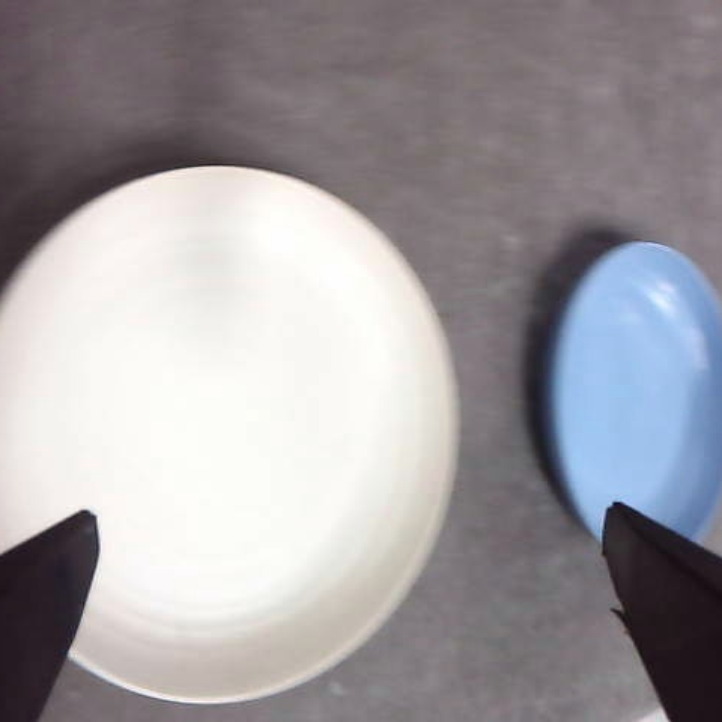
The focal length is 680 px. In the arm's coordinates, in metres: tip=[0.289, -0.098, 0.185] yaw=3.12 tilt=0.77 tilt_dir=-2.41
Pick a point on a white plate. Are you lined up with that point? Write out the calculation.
White plate: pixel (211, 429)
Going straight down, the gripper lands at: (105, 491)
Gap right in the image: about 0.041 m
Gap up in the image: about 0.023 m
Image right, in the arm's axes = (cos(yaw), sin(yaw)) = (cos(3.12), sin(3.12)) = (-1.000, 0.022)
Image up, in the arm's axes = (-sin(yaw), cos(yaw)) = (-0.022, -1.000)
Move = gap right * image right + gap up * image up = 0.041 * (-1.000, 0.022) + 0.023 * (-0.022, -1.000) = (-0.042, -0.022) m
Goal = tip + move = (0.289, -0.098) + (-0.042, -0.022) = (0.247, -0.120) m
Length of the move = sqrt((-0.042)^2 + (-0.022)^2) = 0.047 m
Lined up (within 0.02 m)? 0.047 >= 0.02, so no
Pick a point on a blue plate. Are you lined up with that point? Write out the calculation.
Blue plate: pixel (644, 384)
Going straight down, the gripper lands at: (105, 491)
Gap right in the image: about 0.337 m
Gap up in the image: about 0.058 m
Image right, in the arm's axes = (cos(yaw), sin(yaw)) = (cos(3.12), sin(3.12)) = (-1.000, 0.022)
Image up, in the arm's axes = (-sin(yaw), cos(yaw)) = (-0.022, -1.000)
Move = gap right * image right + gap up * image up = 0.337 * (-1.000, 0.022) + 0.058 * (-0.022, -1.000) = (-0.338, -0.051) m
Goal = tip + move = (0.289, -0.098) + (-0.338, -0.051) = (-0.049, -0.149) m
Length of the move = sqrt((-0.338)^2 + (-0.051)^2) = 0.342 m
Lined up (within 0.02 m)? 0.342 >= 0.02, so no
